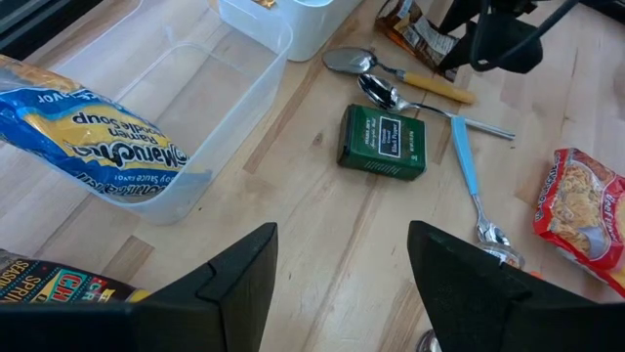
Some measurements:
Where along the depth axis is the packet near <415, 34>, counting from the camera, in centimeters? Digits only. 39.5
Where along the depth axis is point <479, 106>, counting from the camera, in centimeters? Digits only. 38.7
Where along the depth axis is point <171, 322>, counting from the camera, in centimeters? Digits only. 4.3
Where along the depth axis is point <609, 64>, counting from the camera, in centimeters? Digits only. 47.3
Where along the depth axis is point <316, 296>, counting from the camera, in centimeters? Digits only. 26.5
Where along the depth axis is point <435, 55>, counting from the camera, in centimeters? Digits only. 39.7
